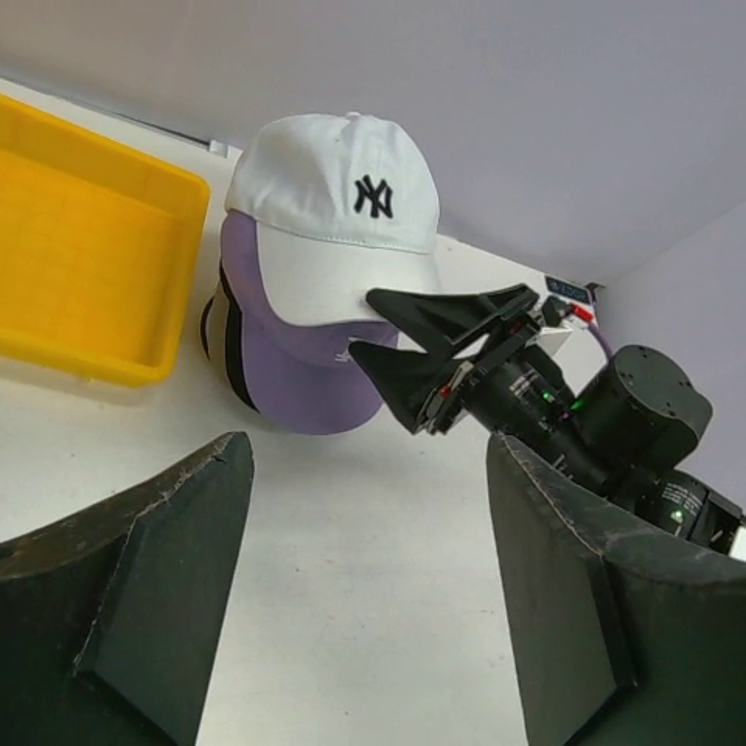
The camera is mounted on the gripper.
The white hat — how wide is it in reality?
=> 15.4 centimeters
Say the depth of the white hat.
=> 47.5 centimeters
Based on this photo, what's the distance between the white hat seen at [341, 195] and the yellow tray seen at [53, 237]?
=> 32.1 centimeters
